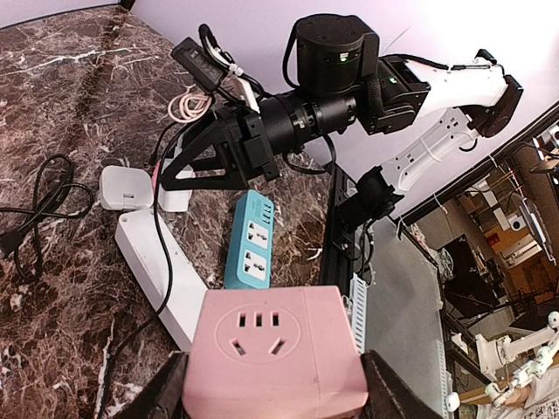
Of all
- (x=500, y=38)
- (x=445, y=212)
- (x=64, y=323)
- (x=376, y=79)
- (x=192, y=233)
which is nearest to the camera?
(x=64, y=323)

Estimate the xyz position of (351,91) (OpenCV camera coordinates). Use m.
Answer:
(0.077, -0.115, 0.267)

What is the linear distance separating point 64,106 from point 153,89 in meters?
0.18

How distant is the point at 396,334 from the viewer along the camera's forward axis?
55.2cm

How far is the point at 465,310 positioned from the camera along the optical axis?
9.641 ft

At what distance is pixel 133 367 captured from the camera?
236 mm

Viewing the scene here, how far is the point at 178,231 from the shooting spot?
0.36 meters

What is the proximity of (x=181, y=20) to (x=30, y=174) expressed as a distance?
1.894ft

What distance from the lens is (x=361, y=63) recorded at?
0.784 feet

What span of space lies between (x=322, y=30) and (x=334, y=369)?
239mm

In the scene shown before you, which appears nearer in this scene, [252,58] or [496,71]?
[496,71]

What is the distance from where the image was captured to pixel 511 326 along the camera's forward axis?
6.976 ft

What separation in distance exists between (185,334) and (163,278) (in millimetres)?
59

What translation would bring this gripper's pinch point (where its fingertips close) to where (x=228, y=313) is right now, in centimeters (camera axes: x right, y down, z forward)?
(-1.9, -1.4, 1.8)

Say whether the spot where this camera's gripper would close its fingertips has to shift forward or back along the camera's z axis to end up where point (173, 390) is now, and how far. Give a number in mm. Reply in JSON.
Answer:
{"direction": "back", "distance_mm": 19}

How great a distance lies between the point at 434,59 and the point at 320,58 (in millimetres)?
550

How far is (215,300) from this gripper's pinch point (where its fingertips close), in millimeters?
40

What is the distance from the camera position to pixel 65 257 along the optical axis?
0.810 feet

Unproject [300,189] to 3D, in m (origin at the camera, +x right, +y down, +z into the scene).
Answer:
(0.058, -0.042, 0.606)

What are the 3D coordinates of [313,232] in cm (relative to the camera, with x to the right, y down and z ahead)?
(7.6, 4.0, 55.1)

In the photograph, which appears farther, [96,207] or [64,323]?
[96,207]

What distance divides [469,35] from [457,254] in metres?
3.36

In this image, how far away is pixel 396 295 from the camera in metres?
0.64

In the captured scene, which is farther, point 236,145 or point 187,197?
point 187,197

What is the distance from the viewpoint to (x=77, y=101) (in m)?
0.35

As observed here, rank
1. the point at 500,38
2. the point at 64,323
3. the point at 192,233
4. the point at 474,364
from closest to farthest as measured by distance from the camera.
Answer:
the point at 64,323, the point at 192,233, the point at 500,38, the point at 474,364

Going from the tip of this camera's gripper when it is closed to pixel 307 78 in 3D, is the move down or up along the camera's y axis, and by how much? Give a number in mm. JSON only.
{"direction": "up", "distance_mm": 170}
